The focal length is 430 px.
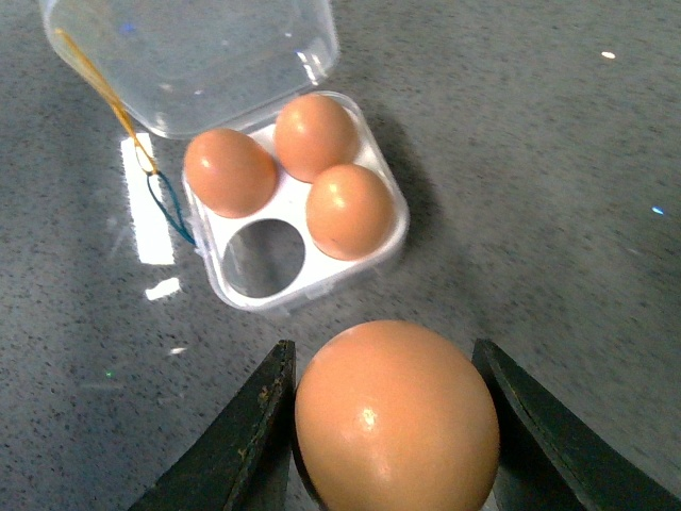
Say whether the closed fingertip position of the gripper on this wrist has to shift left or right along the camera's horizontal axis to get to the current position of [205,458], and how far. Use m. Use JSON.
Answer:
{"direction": "left", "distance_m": 0.028}

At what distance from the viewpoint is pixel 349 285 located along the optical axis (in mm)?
228

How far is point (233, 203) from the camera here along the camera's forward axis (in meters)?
0.206

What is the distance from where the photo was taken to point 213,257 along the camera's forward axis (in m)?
0.211

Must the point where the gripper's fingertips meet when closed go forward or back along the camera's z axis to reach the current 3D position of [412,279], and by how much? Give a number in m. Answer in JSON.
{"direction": "forward", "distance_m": 0.123}

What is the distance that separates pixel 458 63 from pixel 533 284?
148mm

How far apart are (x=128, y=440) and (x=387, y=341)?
0.660 ft

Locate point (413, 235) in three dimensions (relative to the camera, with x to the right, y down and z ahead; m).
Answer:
(0.039, -0.014, 0.232)

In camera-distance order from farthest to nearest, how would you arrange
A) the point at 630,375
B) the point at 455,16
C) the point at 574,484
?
the point at 455,16 > the point at 630,375 > the point at 574,484

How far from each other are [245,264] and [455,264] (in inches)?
4.60

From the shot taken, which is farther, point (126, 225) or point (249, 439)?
point (126, 225)

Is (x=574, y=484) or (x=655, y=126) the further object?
(x=655, y=126)

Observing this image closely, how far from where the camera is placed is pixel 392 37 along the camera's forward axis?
0.926 ft

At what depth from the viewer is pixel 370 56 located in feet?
0.918

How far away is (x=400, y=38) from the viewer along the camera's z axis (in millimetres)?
280

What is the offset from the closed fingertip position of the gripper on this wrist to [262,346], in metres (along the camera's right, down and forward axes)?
(-0.050, 0.023, 0.125)

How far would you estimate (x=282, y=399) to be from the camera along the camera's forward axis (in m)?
0.079

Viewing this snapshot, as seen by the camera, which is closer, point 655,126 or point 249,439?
point 249,439

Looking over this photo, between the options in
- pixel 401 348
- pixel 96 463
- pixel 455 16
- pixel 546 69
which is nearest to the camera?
pixel 401 348

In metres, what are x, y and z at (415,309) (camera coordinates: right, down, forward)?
(0.038, 0.025, 0.218)

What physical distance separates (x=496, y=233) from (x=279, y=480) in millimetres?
179

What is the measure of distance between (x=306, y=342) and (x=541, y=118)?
0.600ft

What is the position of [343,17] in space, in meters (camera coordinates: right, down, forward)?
(0.002, -0.172, 0.297)

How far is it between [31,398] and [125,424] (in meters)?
0.064

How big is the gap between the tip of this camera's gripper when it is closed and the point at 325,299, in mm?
129

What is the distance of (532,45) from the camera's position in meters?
0.260

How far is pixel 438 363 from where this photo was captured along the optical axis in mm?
80
